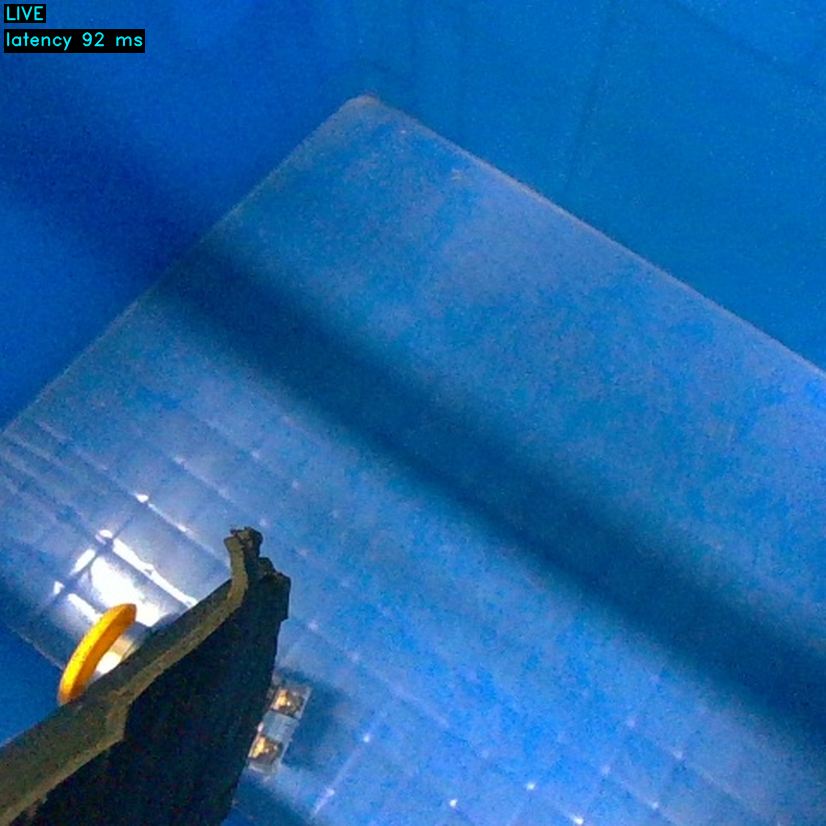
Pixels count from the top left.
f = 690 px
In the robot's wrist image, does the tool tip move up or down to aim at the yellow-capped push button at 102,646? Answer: down
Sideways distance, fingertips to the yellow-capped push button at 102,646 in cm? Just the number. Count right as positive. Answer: -14.4
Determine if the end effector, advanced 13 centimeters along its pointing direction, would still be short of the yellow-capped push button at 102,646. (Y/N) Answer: N
